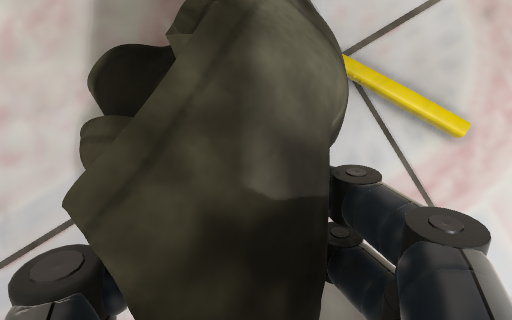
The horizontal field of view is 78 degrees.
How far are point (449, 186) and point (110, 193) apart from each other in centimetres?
20.1

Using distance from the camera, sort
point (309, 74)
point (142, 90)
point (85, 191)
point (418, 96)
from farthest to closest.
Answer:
point (418, 96) > point (142, 90) > point (309, 74) > point (85, 191)

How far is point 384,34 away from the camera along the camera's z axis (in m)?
0.196

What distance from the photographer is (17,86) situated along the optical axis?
19.7 centimetres

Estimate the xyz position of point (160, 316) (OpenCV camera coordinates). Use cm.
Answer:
(-2.0, 3.2, 6.5)

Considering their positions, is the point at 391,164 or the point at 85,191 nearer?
the point at 85,191

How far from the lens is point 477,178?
19.6 centimetres

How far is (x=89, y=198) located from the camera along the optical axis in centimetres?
6.2

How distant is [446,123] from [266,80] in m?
0.152

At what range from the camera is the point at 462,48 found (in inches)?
7.68

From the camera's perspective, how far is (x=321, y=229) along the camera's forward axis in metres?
0.085

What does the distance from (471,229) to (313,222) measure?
0.035m

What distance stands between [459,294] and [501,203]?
0.186 meters

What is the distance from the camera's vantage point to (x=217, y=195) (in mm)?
72

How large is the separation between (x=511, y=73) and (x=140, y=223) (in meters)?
0.233

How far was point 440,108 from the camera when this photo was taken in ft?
0.606

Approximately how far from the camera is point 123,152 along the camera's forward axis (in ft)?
0.215

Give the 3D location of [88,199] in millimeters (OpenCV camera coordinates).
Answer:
(-33, 8, 62)

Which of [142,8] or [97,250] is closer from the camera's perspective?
[97,250]

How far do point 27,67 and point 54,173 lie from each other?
68 mm

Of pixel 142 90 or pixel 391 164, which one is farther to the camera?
pixel 391 164

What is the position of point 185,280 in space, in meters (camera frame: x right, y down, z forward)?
(-0.015, 0.025, 0.066)

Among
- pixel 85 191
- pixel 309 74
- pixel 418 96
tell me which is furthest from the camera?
pixel 418 96
